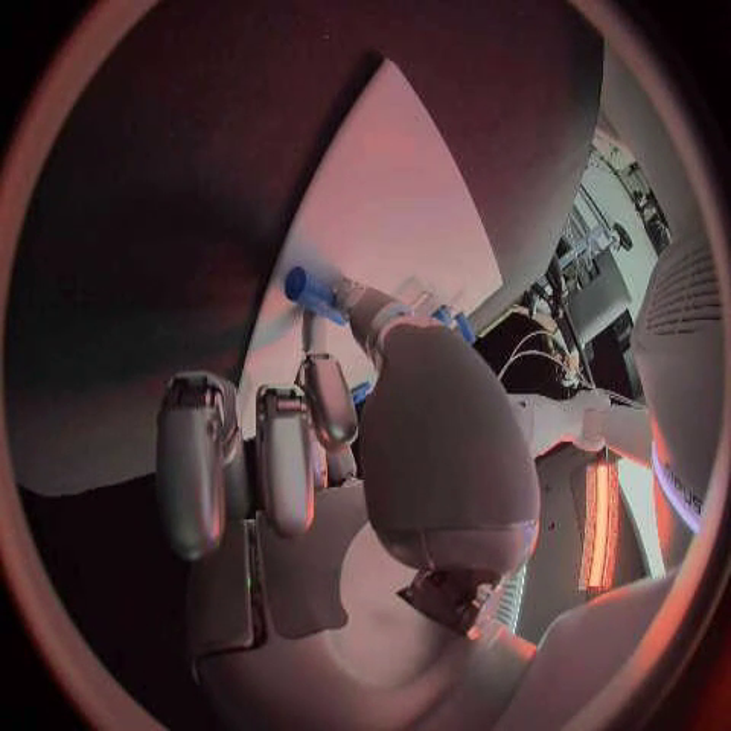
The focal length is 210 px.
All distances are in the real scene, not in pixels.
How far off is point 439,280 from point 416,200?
0.10 m

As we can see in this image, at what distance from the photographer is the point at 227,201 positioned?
5.9cm

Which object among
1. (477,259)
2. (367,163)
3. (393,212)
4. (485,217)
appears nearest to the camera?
(367,163)

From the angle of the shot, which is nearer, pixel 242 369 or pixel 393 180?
pixel 393 180

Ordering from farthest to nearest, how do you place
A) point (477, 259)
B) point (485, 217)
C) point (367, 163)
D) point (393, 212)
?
point (477, 259) > point (485, 217) > point (393, 212) > point (367, 163)

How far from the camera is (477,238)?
15.6cm

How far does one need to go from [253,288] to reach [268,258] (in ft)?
0.06

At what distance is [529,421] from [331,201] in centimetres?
45.6

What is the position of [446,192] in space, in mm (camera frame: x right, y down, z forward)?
(52, -83, 100)

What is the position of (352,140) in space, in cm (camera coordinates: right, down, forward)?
(-0.3, -6.8, 6.0)

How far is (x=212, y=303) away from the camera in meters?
0.09

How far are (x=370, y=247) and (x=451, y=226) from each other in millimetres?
67

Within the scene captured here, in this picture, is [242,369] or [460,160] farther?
[242,369]

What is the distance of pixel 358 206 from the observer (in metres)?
0.09

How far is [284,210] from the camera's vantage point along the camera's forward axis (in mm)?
75

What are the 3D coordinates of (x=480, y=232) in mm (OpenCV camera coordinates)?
(108, -96, 151)

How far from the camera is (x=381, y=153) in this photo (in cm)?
6.8

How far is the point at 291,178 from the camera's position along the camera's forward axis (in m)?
0.07

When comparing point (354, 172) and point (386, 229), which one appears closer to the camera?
point (354, 172)

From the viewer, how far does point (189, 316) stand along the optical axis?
0.09m

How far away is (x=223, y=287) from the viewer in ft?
0.28

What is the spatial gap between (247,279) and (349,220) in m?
0.06

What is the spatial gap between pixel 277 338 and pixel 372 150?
0.367ft
